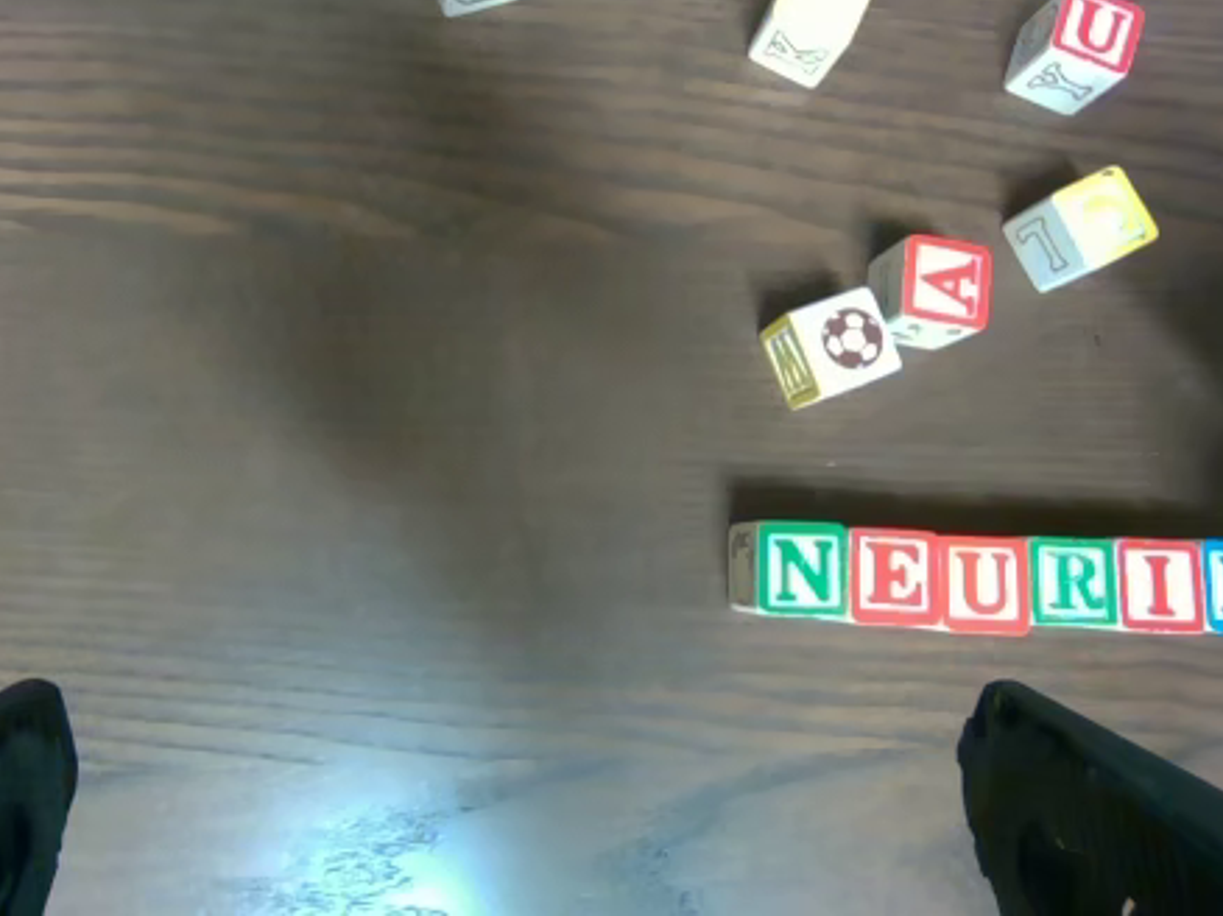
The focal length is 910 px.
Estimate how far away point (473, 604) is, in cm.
30.6
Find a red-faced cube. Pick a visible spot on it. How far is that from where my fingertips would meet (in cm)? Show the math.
Where the fingertips would meet: at (500, 735), depth ~ 9.5 cm
Red-faced cube: at (934, 272), depth ~ 30.5 cm
Ahead = object depth - fingertip depth = 30.5 - 9.5 = 21.0 cm
Right of the fingertips ~ 14.4 cm
Down from the fingertips ~ -8.2 cm
Straight-line distance = sqrt(ahead**2 + right**2 + down**2) = sqrt(21.0**2 + 14.4**2 + (-8.2)**2) = 26.8 cm
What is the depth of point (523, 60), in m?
0.340
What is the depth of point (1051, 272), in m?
0.330
